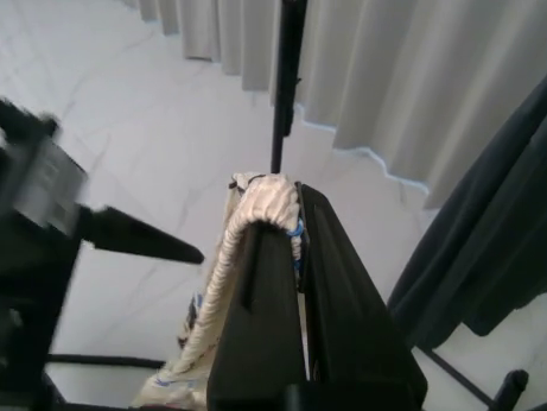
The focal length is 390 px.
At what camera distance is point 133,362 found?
948mm

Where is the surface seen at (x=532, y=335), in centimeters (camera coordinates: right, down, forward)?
(71.5, 36.0, 107.5)

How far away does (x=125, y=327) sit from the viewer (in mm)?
1009

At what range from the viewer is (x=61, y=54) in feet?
5.954

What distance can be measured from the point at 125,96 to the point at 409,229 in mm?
1279

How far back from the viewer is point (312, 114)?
1591 mm

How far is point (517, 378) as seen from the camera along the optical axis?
974 millimetres

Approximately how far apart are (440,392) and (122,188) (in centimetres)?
113.2

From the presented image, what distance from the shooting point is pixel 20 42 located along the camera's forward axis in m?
1.859

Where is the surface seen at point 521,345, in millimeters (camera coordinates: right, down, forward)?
(673, 379, 1055)

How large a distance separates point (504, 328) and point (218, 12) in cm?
156.4

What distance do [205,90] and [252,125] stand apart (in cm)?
30.9

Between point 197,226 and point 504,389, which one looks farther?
point 197,226

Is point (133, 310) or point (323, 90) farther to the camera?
point (323, 90)

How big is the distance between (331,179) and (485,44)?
0.623 meters

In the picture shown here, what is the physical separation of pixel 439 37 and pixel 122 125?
116.7cm

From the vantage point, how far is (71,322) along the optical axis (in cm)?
100.3

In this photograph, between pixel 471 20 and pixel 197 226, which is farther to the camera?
pixel 197 226

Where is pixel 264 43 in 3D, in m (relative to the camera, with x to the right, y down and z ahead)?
(-0.040, -0.653, 1.547)

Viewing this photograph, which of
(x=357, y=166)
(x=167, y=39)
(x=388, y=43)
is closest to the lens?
(x=388, y=43)

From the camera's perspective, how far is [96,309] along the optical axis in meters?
1.031

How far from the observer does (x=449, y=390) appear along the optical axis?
37.84 inches

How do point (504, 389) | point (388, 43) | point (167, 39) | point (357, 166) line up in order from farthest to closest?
point (167, 39)
point (357, 166)
point (388, 43)
point (504, 389)
